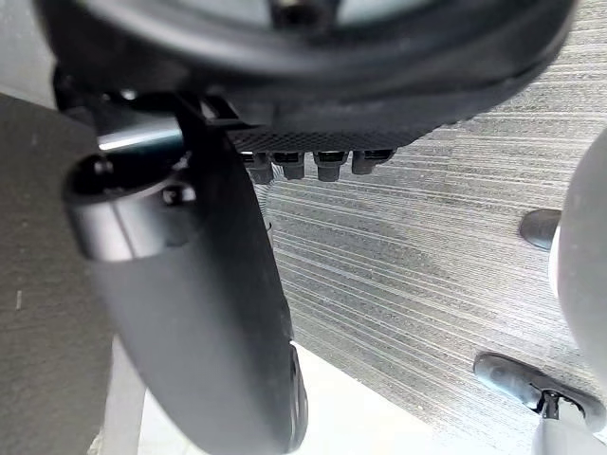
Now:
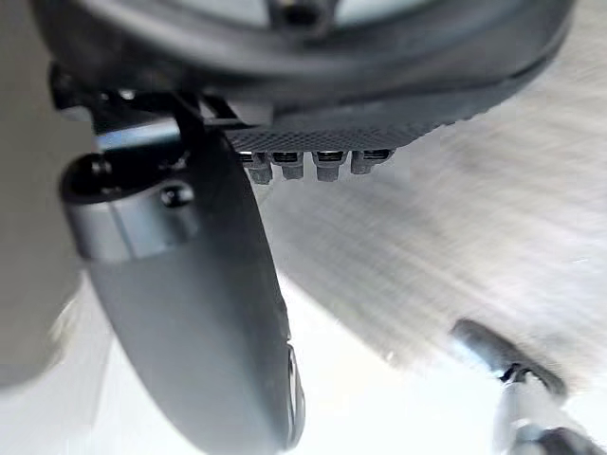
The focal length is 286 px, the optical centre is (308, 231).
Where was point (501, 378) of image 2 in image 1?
[534, 410]
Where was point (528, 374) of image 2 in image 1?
[561, 400]
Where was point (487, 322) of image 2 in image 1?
[507, 352]
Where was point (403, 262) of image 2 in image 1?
[408, 304]
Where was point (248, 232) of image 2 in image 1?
on the gripper
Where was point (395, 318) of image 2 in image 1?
[414, 365]
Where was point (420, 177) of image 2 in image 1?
[405, 219]
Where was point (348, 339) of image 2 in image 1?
[371, 397]
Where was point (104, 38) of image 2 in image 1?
on the gripper
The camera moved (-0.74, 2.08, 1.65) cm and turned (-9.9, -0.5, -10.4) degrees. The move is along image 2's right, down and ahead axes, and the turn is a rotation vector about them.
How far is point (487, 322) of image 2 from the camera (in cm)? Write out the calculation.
In image 1: (507, 352)
Lens distortion: small
With the camera's turn undone = (507, 352) rotated by (9.9, 0.5, 10.4) degrees = (478, 329)
Disparity in x = 478 - 487 = -9 px, too small to triangulate
Depth by eye ~ 57.7 cm
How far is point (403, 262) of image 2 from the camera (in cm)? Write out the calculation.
In image 1: (408, 304)
Lens distortion: small
With the camera's turn undone = (408, 304) rotated by (9.9, 0.5, 10.4) degrees = (397, 270)
Disparity in y = 270 - 262 = 8 px, too small to triangulate
Depth by eye ~ 67.5 cm
